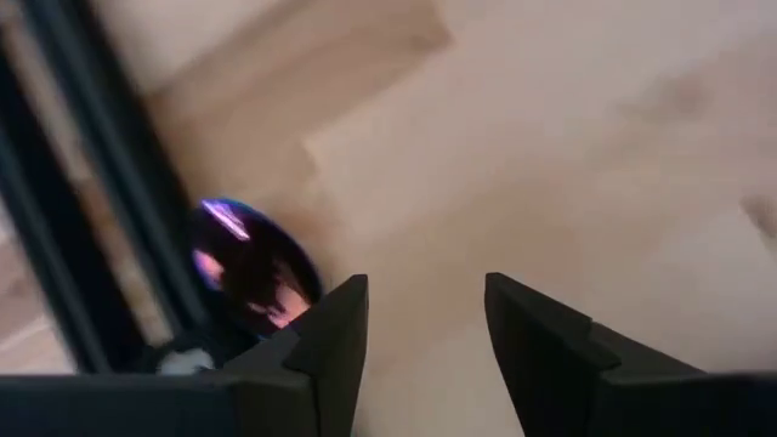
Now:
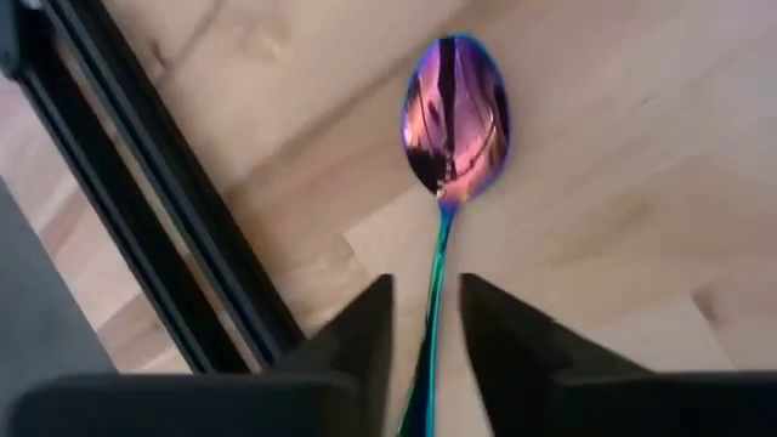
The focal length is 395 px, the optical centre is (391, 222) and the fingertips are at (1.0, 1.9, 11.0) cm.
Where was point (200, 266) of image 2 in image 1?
[107, 195]
